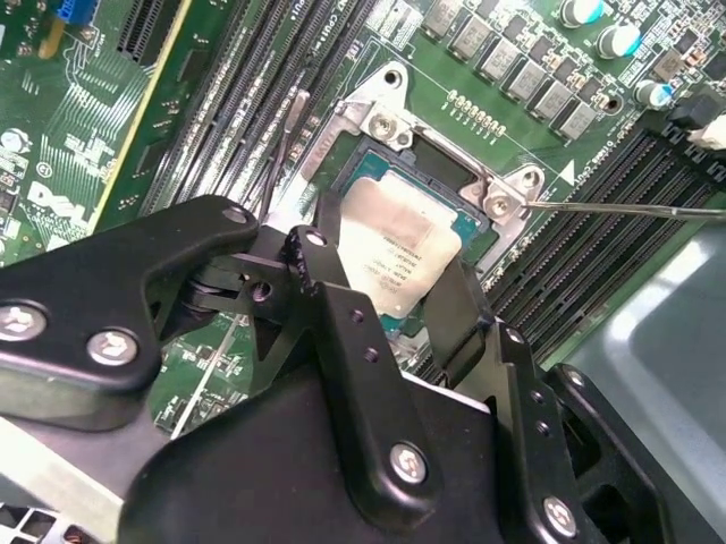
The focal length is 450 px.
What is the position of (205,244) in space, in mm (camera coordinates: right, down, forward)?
(-32, -5, 91)

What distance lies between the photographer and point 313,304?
0.292 feet

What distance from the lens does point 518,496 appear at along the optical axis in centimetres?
6.8

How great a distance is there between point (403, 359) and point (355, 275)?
46 mm

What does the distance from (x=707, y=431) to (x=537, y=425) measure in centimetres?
7.9

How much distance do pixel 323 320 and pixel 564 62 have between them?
112 mm

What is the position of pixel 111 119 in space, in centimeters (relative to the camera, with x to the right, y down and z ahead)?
(-8.1, -4.9, 14.5)

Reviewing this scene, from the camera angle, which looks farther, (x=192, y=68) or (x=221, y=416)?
(x=192, y=68)

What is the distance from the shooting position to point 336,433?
0.068 m

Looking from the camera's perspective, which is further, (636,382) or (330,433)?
(636,382)

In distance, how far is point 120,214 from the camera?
138 mm

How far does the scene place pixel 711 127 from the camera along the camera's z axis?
12.8 cm

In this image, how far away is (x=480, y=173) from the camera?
0.487ft

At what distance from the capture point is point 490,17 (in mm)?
130

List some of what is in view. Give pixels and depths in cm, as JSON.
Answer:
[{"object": "cpu", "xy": [397, 255], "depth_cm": 15.5}]

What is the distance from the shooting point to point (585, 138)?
0.145 metres

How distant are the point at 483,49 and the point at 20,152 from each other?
0.505ft

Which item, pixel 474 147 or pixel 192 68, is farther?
pixel 474 147
